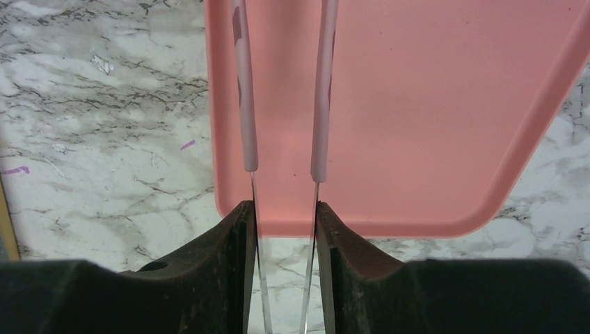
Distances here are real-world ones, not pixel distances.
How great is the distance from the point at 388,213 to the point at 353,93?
10.9 centimetres

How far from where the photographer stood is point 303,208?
0.24 m

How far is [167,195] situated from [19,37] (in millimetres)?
122

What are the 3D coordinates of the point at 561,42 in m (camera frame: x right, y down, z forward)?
(0.160, -0.077, 0.181)

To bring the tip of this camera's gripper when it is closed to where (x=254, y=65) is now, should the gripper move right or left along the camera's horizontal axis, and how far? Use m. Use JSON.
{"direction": "left", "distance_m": 0.019}

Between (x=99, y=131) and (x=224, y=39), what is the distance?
0.339 feet

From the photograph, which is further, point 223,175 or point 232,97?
point 223,175

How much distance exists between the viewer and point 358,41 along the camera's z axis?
0.17 metres

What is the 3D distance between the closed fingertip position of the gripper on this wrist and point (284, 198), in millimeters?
80

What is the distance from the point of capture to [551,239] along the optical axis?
0.29 m

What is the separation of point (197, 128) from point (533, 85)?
0.22 m

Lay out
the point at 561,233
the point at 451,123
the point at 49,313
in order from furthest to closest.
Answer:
the point at 561,233, the point at 451,123, the point at 49,313

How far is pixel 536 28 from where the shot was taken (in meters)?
0.18

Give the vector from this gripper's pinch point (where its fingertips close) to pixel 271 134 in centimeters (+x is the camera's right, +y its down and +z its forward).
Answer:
(-1.1, -4.1, 5.1)

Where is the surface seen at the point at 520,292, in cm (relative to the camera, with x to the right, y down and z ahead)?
(2.4, 1.3, 3.1)

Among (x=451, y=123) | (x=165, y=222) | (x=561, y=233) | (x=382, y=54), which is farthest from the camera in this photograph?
(x=561, y=233)

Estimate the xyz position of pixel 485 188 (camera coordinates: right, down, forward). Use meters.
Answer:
(0.150, 0.015, 0.239)

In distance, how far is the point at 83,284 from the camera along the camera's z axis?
33 millimetres

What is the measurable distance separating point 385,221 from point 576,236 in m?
0.20

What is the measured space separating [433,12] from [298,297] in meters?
0.27

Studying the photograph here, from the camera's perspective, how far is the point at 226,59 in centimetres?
17.0

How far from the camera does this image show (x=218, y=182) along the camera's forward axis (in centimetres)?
21.0

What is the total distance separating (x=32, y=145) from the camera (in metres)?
0.19

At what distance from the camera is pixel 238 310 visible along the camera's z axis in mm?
98

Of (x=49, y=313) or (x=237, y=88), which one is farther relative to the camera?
(x=237, y=88)

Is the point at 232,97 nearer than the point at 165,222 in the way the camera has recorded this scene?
Yes

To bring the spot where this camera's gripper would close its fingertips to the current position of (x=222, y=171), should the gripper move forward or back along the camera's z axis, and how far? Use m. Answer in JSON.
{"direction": "forward", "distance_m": 0.060}
